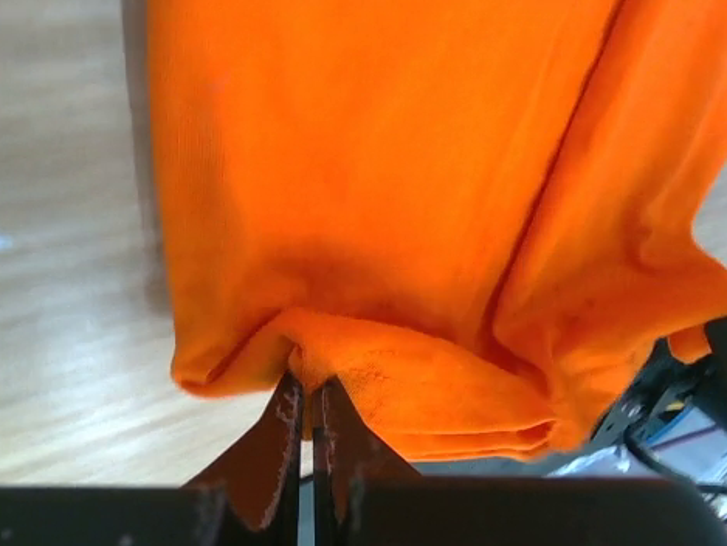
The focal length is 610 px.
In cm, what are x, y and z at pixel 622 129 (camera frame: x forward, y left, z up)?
(19.1, -7.8, 4.3)

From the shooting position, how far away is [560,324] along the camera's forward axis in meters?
0.222

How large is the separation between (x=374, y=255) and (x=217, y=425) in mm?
77

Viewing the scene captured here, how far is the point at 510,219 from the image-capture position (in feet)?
0.632

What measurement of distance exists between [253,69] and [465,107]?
0.060 m

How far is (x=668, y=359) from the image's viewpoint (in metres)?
0.358

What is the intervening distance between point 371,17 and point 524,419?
0.133 m

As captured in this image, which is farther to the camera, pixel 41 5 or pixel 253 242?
pixel 253 242

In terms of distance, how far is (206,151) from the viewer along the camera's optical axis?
126 mm

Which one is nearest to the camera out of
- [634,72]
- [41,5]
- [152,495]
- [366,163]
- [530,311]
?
[152,495]

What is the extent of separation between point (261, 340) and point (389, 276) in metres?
0.044

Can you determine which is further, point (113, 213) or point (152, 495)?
point (113, 213)

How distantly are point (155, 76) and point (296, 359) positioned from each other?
2.74 inches

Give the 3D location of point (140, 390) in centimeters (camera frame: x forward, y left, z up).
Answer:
(16.4, 6.2, -3.2)

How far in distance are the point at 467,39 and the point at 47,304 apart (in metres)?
0.114

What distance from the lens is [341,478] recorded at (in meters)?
0.082

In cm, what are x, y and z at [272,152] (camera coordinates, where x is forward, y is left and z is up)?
(13.6, 2.0, 2.7)

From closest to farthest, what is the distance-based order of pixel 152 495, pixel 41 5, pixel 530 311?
1. pixel 152 495
2. pixel 41 5
3. pixel 530 311

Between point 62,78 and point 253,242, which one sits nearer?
point 62,78

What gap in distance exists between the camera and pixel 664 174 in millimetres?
217

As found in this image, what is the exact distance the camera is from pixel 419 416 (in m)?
0.177

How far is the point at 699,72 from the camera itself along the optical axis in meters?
0.199

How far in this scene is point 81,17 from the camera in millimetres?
104
